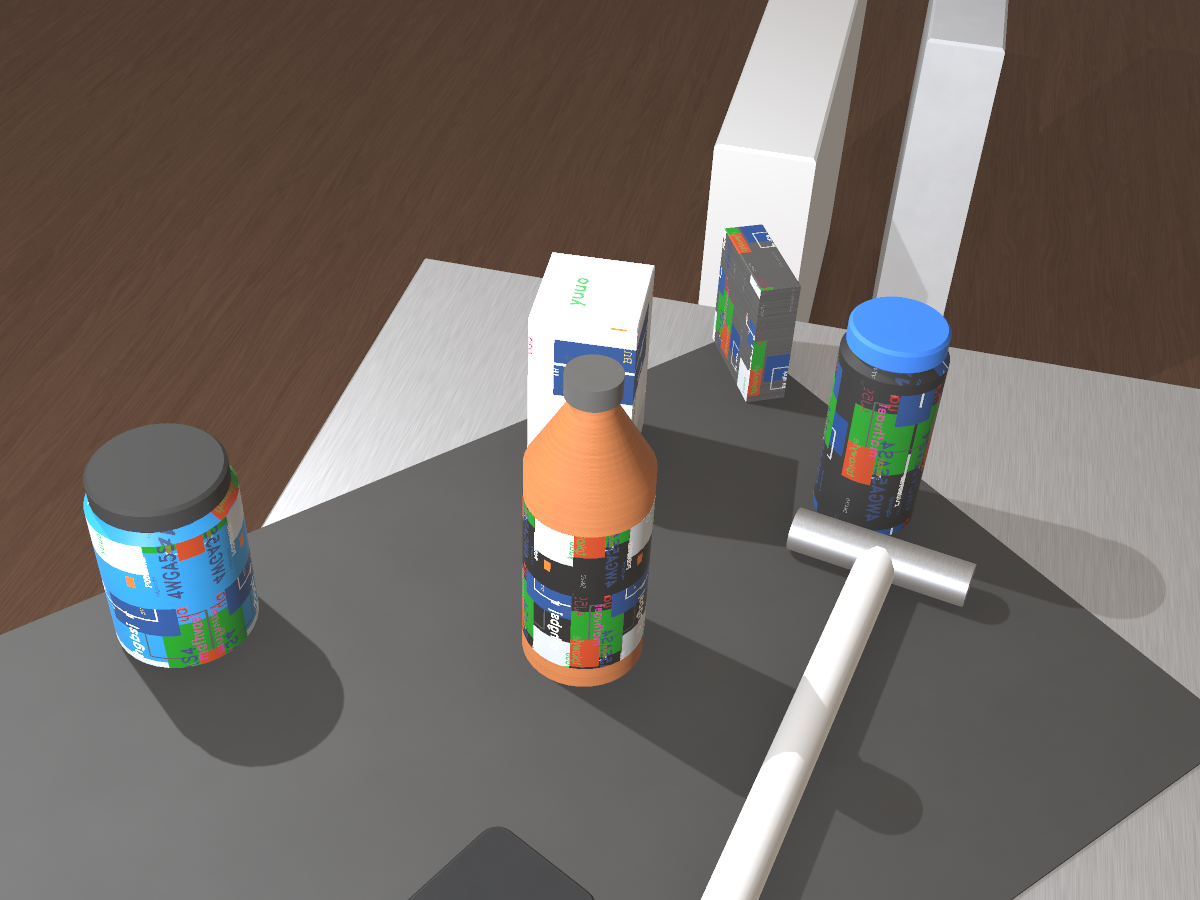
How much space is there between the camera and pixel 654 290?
2.657 metres

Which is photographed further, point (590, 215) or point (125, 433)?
point (590, 215)

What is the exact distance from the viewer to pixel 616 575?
2.493 feet

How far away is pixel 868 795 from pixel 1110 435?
0.370 meters

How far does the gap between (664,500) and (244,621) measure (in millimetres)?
274

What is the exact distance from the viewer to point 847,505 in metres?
0.893

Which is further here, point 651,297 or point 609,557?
point 651,297

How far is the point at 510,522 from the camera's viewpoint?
91.1 cm

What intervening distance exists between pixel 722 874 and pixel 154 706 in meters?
0.321

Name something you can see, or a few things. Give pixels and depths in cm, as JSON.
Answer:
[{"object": "jar", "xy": [171, 544], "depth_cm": 74.5}]

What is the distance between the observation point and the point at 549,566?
75.9 centimetres

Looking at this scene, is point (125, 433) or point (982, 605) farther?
point (982, 605)

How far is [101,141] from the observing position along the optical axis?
9.802 feet

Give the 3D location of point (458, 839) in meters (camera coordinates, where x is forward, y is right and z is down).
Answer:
(0.734, -0.071, 0.196)

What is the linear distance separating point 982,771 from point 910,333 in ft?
0.805

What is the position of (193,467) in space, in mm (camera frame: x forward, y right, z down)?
(760, -212, 9)

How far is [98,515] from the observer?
29.36 inches

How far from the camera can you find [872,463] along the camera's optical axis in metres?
0.866
